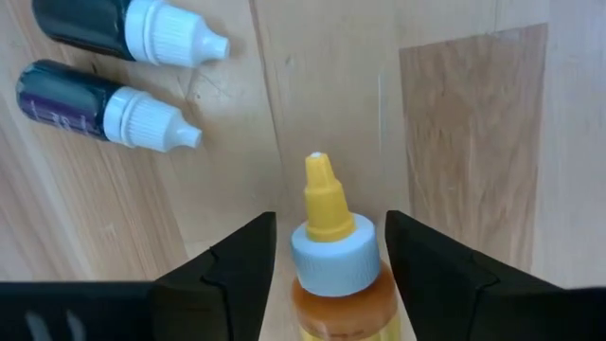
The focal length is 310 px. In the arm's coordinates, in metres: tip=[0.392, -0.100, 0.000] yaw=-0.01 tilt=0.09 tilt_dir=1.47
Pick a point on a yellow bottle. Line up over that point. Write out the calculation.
Yellow bottle: at (330, 275)
Spot straight below the gripper: (333, 226)
Offset right in the image ≈ -0.003 m
Offset up in the image ≈ -0.006 m
Image right, in the arm's axes = (cos(yaw), sin(yaw)) = (cos(-0.01), sin(-0.01)) = (1.000, -0.010)
Image up, in the arm's axes = (-sin(yaw), cos(yaw)) = (0.010, 1.000)
Move = offset right × image right + offset up × image up = -0.003 × (1.000, -0.010) + (-0.006) × (0.010, 1.000) = (-0.003, -0.006) m
New position = tip + move = (0.392, -0.100) + (-0.003, -0.006) = (0.389, -0.106) m
Length of the move = √((-0.003)² + (-0.006)²) = 0.007 m
Already lined up (within 0.02 m)? 0.007 < 0.02, so yes
